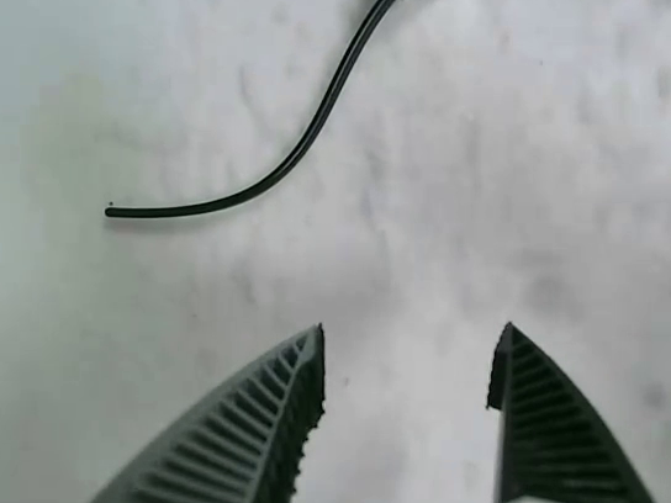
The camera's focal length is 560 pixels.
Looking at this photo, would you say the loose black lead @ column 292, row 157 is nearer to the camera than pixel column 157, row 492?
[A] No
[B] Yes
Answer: A
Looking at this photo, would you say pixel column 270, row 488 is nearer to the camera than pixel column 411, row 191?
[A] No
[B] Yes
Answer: B
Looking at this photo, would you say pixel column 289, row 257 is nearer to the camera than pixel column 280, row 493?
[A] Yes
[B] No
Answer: B
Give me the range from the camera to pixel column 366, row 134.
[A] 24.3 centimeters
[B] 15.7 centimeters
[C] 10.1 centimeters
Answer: B
